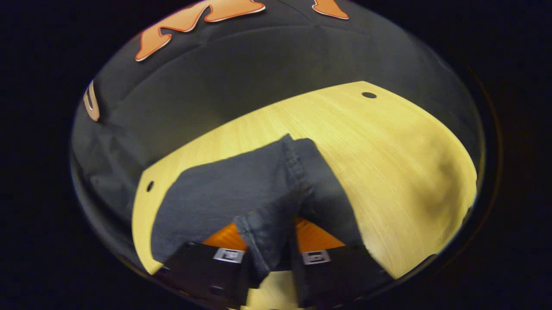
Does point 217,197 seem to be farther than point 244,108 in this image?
No

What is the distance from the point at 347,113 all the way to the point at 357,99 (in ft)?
0.366

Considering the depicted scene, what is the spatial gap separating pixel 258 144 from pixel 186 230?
26.8 centimetres

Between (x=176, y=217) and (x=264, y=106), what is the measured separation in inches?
17.48

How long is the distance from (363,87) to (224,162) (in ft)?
1.900

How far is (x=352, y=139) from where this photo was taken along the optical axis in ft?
0.831

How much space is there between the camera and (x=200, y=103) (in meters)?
0.339

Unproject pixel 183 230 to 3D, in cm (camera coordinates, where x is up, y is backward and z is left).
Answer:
(-15.9, -18.3, 17.6)

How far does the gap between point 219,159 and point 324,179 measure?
252 millimetres

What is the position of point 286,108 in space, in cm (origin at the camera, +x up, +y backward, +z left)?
(17.0, -39.7, -3.3)

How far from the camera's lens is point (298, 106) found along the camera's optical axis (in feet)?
1.269

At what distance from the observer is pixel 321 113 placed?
0.337 meters

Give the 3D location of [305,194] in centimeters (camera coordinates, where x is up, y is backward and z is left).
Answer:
(-6.1, -18.8, -4.2)

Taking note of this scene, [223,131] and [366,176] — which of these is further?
[223,131]

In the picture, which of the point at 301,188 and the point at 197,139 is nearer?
the point at 301,188

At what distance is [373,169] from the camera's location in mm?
195

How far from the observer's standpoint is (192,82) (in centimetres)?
26.7

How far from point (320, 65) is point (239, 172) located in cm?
44.2

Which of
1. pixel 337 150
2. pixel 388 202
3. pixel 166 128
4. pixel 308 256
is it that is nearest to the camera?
pixel 308 256

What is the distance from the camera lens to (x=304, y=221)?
0.122 meters

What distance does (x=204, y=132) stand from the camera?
17.28 inches

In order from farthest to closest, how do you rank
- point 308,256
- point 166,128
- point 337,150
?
point 166,128 > point 337,150 > point 308,256

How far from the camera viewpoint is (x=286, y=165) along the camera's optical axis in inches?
9.41
